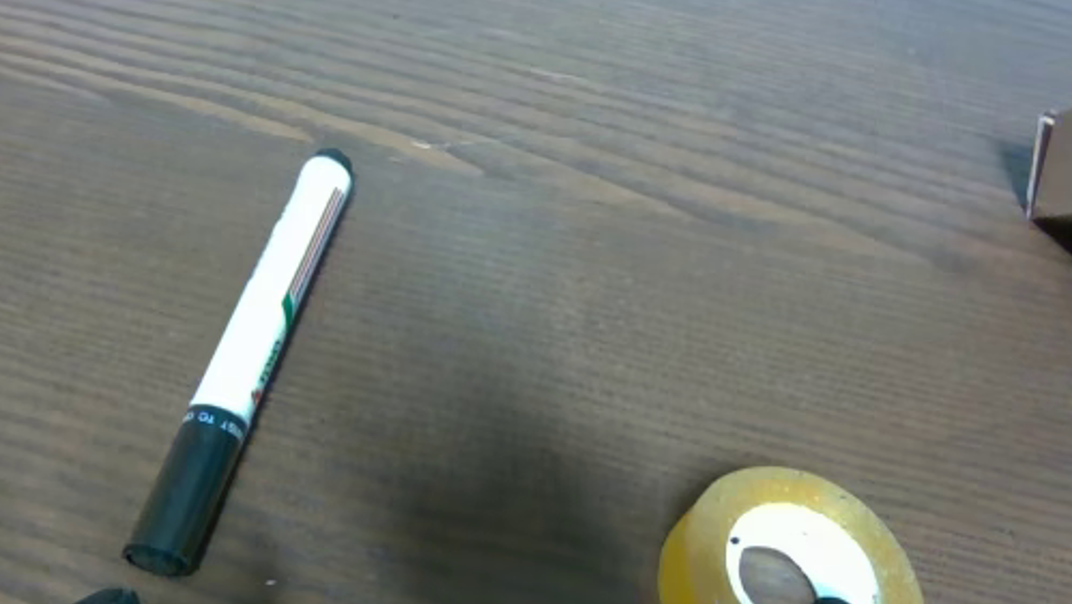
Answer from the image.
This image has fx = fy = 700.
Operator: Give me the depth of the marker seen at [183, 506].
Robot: The camera is 16.0 centimeters from the marker seen at [183, 506].
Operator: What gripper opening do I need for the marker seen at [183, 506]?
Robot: I'd put it at 1.5 centimeters.
